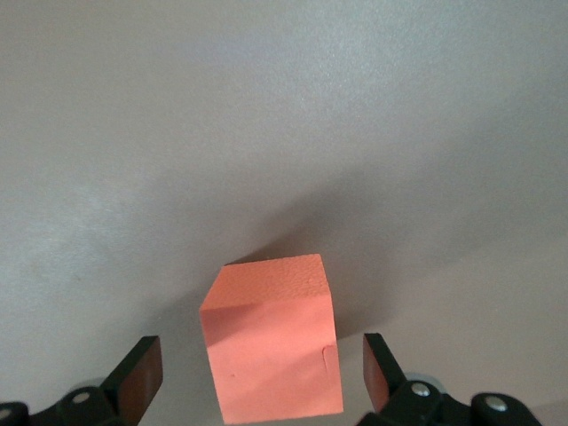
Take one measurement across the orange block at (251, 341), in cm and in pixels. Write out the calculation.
Physical span ≈ 5.6 cm
Edge pixels: (206, 347), (334, 332)
Span in the image = √((334 - 206)² + (347 - 332)²) = 129 px
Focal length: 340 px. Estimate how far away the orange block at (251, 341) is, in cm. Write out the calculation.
Depth = focal length · physical span / span in the image = 340 · 5.6 / 129 = 14.8 cm
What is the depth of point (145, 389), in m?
0.130
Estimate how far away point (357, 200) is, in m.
0.197
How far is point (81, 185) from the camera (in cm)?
19.7
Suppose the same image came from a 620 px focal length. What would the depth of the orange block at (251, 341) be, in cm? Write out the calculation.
Depth = focal length · physical span / span in the image = 620 · 5.6 / 129 = 26.9 cm
